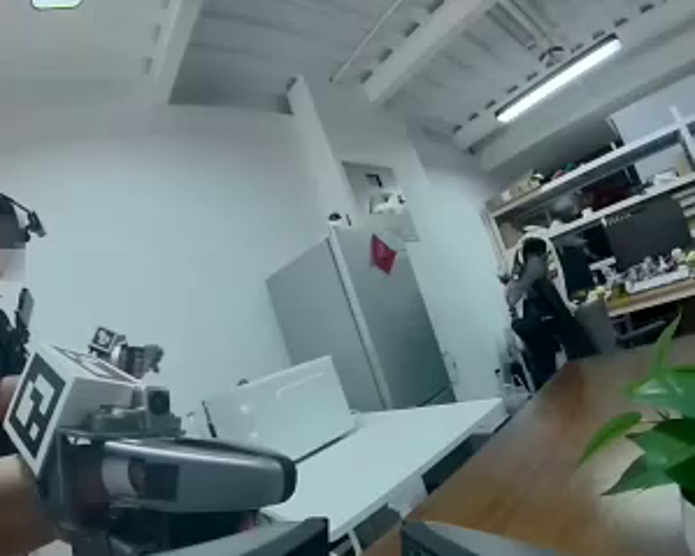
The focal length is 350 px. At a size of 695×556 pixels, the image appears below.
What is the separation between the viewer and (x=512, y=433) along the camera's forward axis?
0.631m

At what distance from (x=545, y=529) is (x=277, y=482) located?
1.187ft

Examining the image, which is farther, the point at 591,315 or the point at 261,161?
the point at 261,161

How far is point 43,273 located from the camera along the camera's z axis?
1304 millimetres

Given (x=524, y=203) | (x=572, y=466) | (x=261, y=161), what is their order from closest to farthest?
(x=572, y=466) → (x=261, y=161) → (x=524, y=203)

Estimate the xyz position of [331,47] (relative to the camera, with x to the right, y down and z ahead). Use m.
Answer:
(-0.118, -1.571, 2.292)

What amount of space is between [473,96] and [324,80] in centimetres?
159.2

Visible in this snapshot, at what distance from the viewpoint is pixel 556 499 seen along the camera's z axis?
0.358 metres

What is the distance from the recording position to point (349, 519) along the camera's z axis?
0.469 metres

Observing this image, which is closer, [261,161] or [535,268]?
[535,268]

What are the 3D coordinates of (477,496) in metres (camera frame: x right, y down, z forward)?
(0.200, 0.326, 0.446)

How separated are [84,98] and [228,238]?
3.922 ft

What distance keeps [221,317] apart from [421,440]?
4.101 ft

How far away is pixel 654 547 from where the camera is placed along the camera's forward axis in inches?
8.02

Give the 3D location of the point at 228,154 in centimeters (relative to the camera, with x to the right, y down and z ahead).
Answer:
(-70.2, -75.1, 208.7)

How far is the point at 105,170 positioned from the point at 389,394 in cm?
176.0

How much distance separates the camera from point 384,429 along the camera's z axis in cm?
92.7

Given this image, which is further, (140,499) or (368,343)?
(368,343)

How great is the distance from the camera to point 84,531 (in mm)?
146

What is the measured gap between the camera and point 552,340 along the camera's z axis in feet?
6.991

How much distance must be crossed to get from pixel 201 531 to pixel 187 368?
4.910ft

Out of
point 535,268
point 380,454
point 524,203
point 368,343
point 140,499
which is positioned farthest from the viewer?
point 524,203

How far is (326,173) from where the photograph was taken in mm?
2323
